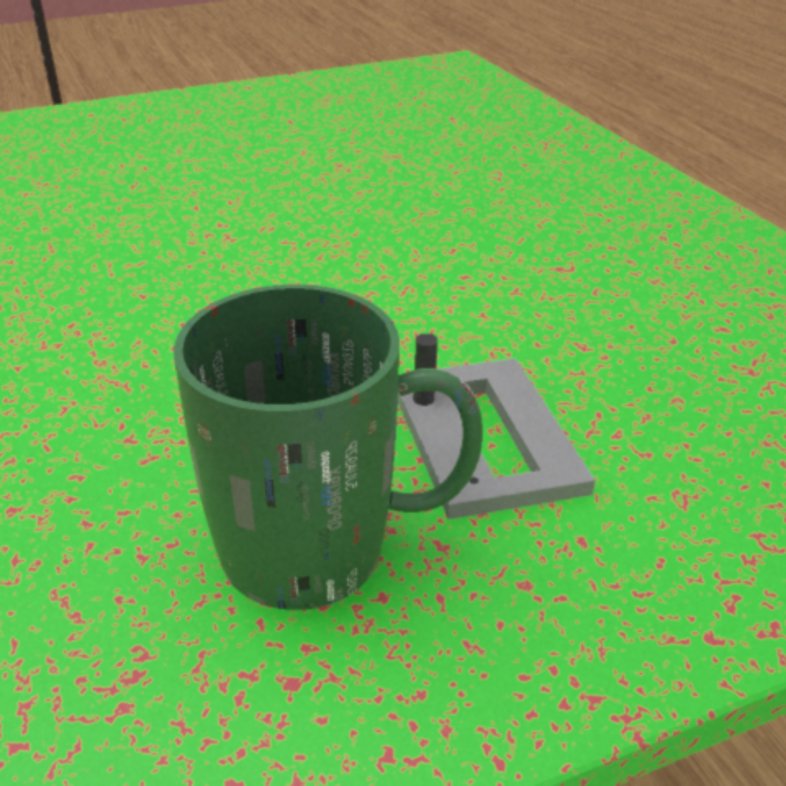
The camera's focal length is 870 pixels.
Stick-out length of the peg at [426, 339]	4.5 centimetres
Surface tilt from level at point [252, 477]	89 degrees
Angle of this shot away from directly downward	53 degrees
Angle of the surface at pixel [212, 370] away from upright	1 degree
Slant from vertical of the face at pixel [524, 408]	90 degrees
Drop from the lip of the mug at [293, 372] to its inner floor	12.7 centimetres
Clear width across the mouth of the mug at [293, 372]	9.1 centimetres
